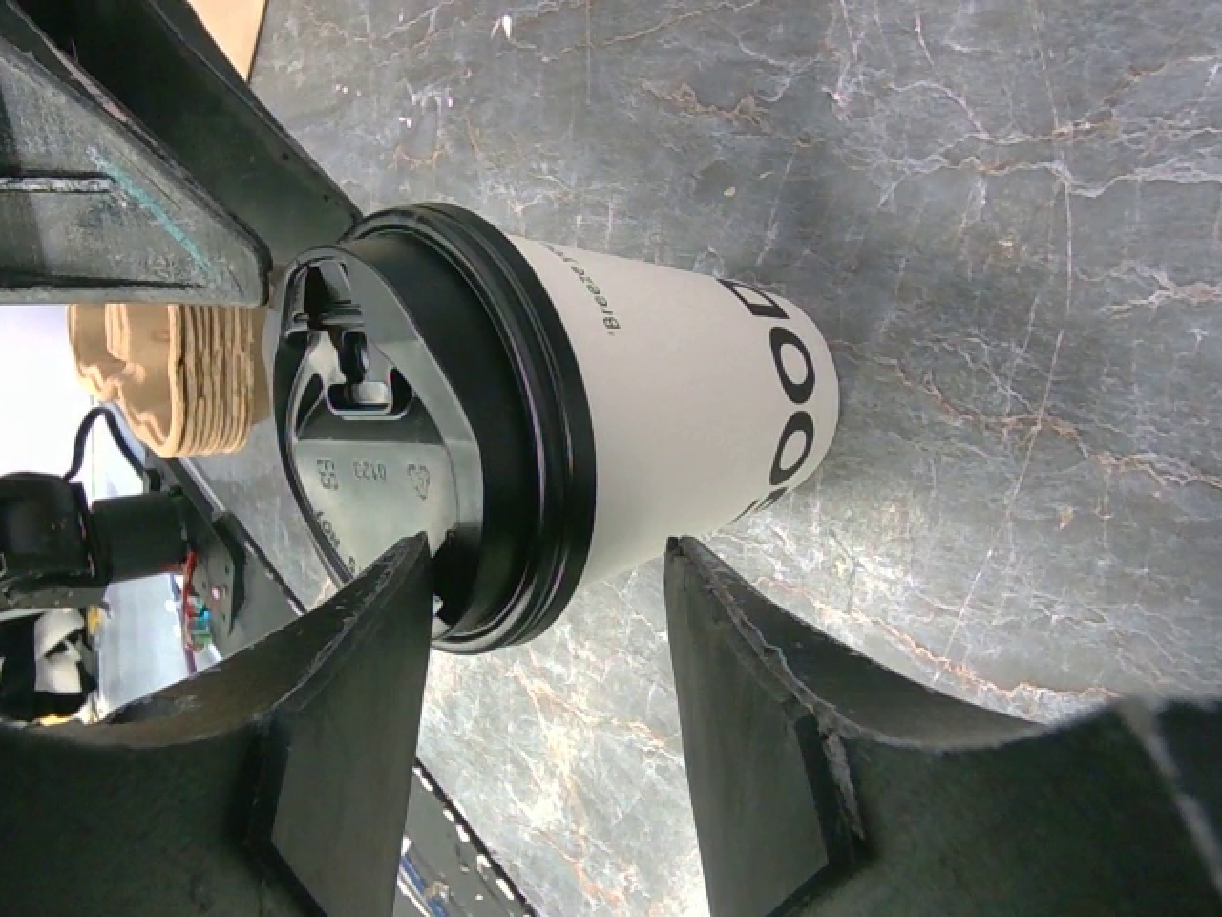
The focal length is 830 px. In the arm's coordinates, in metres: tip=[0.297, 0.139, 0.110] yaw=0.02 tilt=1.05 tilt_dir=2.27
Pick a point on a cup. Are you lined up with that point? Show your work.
Cup: at (650, 392)
Going straight down, the gripper lands at: (756, 506)
Offset right in the image ≈ 0.011 m (measured in the arm's xy plane; from this camera angle, the point appears left of the landing spot)
Offset up in the image ≈ 0.029 m
Image right, in the arm's axes = (cos(yaw), sin(yaw)) = (cos(0.02), sin(0.02)) = (1.000, 0.020)
Image up, in the arm's axes = (-sin(yaw), cos(yaw)) = (-0.020, 1.000)
Move = offset right × image right + offset up × image up = 0.011 × (1.000, 0.020) + 0.029 × (-0.020, 1.000) = (0.010, 0.029) m
Goal = tip + move = (0.297, 0.139) + (0.010, 0.029) = (0.307, 0.168) m
Distance to move = √(0.010² + 0.029²) = 0.031 m
Lined up (within 0.02 m)? 0.031 ≥ 0.02, so no
